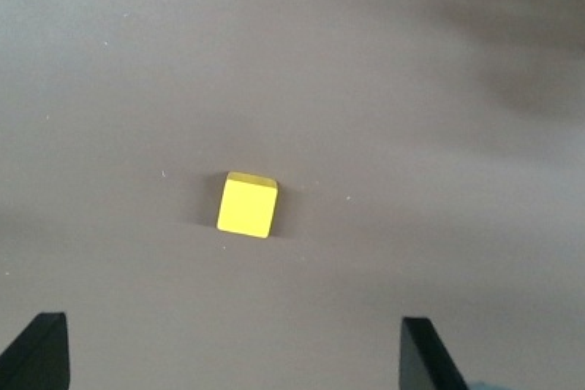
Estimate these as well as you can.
### Is the gripper lined up with the small yellow block to within 3 centimeters?
no

### Robot, how far forward along the tool axis is the small yellow block from your fingertips? Use cm.
36.8 centimeters

